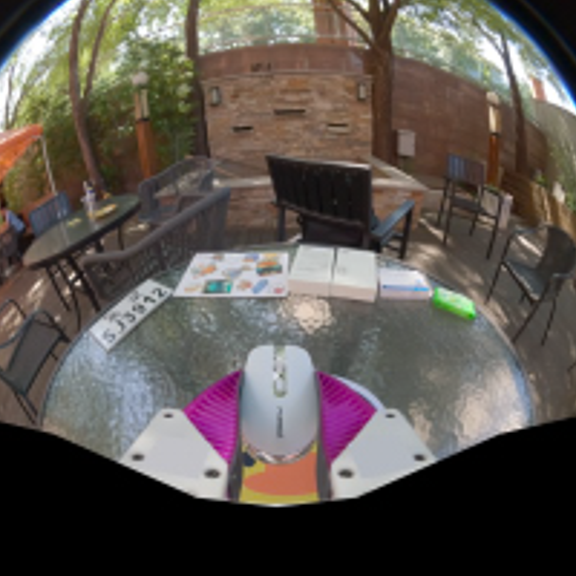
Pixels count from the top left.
Question: how far away is pixel (254, 96) from pixel (344, 82)
Answer in metres. Tell me briefly.
Answer: Best guess: 1.40 m.

Question: Tell me the distance from the viewpoint to pixel (249, 128). Answer in metres. Tell me briefly.
Answer: I'd estimate 3.28 m.

Question: what is distance of pixel (254, 96) to the camera
Answer in metres. Tell me briefly.
Answer: Approximately 2.96 m.

Question: So how far away from us is pixel (344, 82) in this picture? Answer in metres. Tell me briefly.
Answer: It's 2.77 m away.

